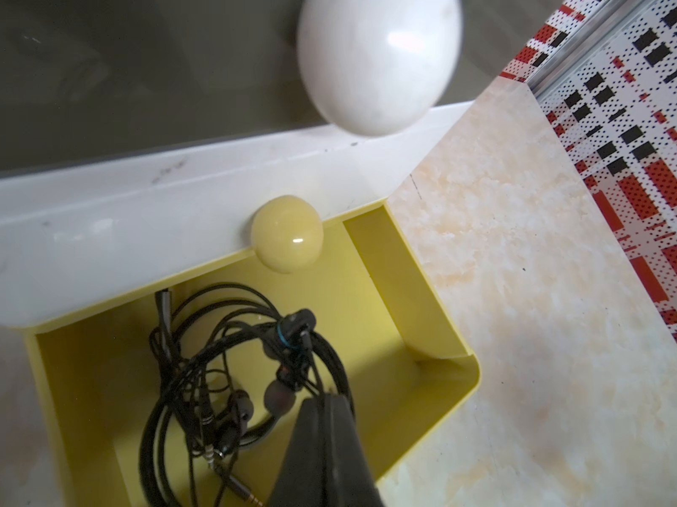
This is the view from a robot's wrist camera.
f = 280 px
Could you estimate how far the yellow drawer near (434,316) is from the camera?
approximately 7.7 in
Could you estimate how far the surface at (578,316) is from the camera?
approximately 13.5 in
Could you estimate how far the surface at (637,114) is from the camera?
approximately 18.7 in
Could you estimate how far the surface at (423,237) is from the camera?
approximately 11.6 in
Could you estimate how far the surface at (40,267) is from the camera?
approximately 2.8 in
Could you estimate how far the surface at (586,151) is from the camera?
approximately 21.1 in
